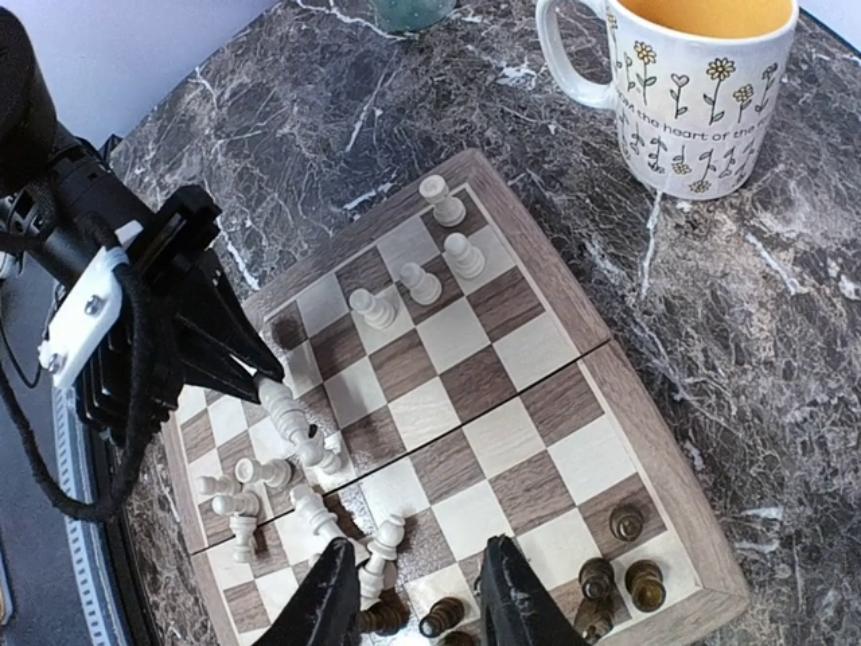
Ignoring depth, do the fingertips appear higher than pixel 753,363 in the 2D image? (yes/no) No.
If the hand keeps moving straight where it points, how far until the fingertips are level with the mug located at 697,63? 0.102 metres or so.
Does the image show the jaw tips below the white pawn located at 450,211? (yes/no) Yes.
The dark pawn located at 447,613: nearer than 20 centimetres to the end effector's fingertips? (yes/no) Yes
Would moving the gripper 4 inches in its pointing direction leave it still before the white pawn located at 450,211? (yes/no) Yes
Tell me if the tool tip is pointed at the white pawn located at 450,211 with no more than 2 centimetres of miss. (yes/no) No
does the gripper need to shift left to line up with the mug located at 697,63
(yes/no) No
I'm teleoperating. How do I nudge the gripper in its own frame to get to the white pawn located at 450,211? It's 0.016 metres right, 0.037 metres up and 0.183 metres forward in the gripper's frame.
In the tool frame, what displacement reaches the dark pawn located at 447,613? The hand-frame displacement from the fingertips to the dark pawn located at 447,613 is 0.012 metres right, 0.105 metres down and 0.043 metres forward.
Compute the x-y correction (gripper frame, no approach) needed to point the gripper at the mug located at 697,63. The alignment correction needed for the mug located at 697,63 in the tool frame is 0.105 metres right and 0.119 metres up.
